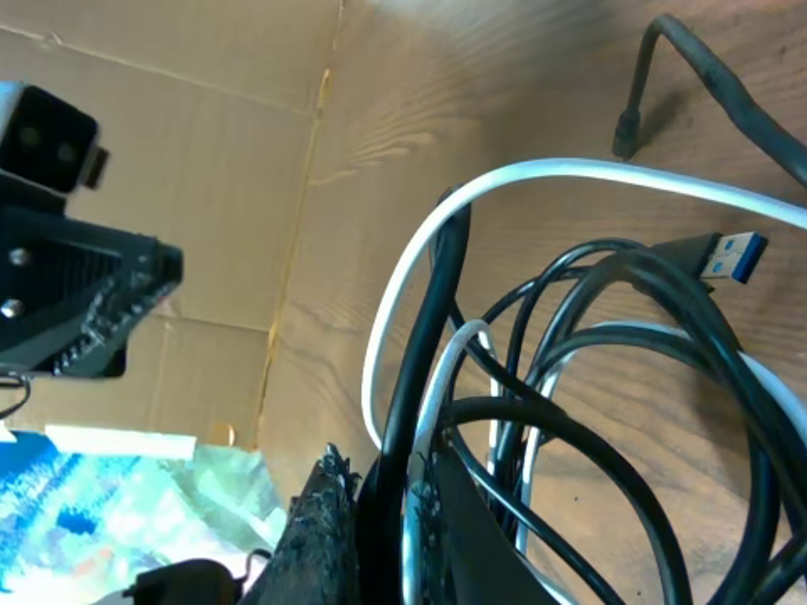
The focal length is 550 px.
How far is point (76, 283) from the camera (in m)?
0.208
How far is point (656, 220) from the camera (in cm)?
23.2
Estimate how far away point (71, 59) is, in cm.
81.3
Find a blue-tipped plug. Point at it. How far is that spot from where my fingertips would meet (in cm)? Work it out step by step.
Where the fingertips would meet: pixel (366, 500), depth ≈ 9.5 cm
Blue-tipped plug: pixel (737, 252), depth ≈ 19.2 cm
Forward = object depth − fingertip depth = 19.2 − 9.5 = 9.7 cm
Right of the fingertips ≈ 13.1 cm
Down from the fingertips ≈ -5.1 cm
Total distance = √(forward² + right² + down²) = √(9.7² + 13.1² + (-5.1)²) = 17.1 cm
